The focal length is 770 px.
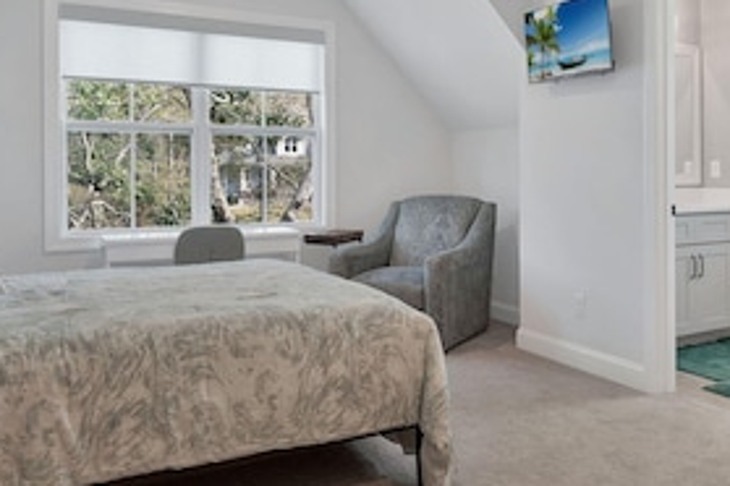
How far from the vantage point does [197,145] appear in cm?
547

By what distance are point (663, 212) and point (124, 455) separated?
8.80 ft

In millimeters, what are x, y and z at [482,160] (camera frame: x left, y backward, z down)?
(-904, -5708, -624)

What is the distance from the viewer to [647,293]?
12.4ft

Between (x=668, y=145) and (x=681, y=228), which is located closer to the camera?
(x=668, y=145)

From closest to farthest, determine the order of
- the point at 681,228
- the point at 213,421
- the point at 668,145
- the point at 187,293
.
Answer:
1. the point at 213,421
2. the point at 187,293
3. the point at 668,145
4. the point at 681,228

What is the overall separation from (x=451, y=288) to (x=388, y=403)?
2.21 m

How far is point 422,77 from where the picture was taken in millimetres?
5735

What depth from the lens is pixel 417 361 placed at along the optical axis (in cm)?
264

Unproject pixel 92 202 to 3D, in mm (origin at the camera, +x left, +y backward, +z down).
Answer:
(1738, -5226, -273)

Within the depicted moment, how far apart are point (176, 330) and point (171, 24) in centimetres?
333

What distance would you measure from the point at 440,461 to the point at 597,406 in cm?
139

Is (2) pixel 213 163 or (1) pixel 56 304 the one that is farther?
(2) pixel 213 163

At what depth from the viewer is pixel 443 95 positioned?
18.7 ft

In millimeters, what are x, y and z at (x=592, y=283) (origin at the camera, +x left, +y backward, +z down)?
(-1269, -4155, 221)

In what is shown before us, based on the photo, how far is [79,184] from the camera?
519cm

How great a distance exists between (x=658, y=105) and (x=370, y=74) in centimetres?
261

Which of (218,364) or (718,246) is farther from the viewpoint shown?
(718,246)

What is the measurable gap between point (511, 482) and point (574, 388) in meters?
1.27

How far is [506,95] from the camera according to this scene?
199 inches

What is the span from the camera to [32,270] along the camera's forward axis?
16.3ft

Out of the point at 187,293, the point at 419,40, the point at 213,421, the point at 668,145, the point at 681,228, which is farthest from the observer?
the point at 419,40

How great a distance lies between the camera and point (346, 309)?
2.62m
